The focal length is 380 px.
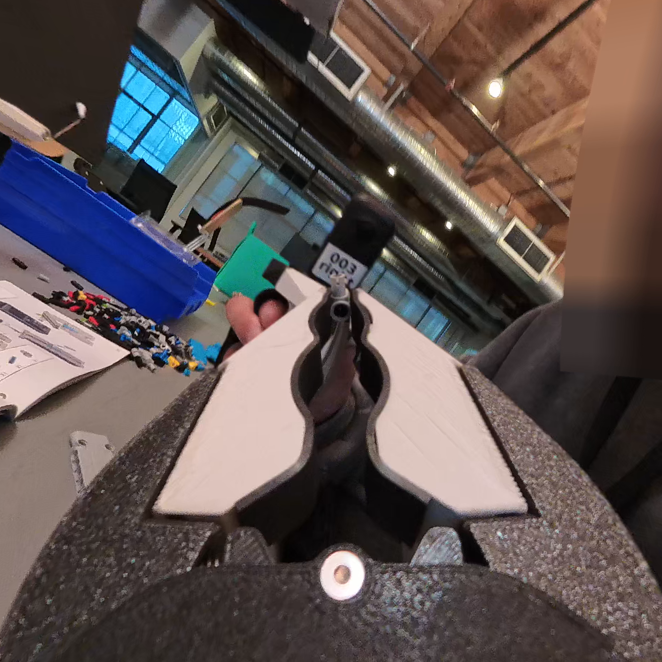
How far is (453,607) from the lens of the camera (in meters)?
0.048

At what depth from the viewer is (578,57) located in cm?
264.2

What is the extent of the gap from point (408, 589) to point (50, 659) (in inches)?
1.78

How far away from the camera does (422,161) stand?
12.245 ft

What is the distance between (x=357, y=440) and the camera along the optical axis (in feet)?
1.292

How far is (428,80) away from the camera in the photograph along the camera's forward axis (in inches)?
143.07

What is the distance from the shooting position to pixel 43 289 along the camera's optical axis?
17.05 inches

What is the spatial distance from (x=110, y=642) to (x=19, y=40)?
0.542 m

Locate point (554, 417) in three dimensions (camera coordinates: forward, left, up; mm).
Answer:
(310, -189, -72)

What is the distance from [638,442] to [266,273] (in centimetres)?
28.5

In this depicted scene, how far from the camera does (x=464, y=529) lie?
0.061 metres

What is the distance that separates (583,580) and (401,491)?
0.094ft

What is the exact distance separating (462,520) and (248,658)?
1.43 inches

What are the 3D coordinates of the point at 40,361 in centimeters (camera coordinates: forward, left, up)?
(27.9, 20.2, -2.1)

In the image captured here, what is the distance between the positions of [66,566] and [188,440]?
0.025 meters

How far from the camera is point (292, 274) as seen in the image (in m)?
0.215

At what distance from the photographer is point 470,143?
406.8 cm

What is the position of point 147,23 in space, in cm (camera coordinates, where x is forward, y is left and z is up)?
(461.1, 214.6, 364.2)
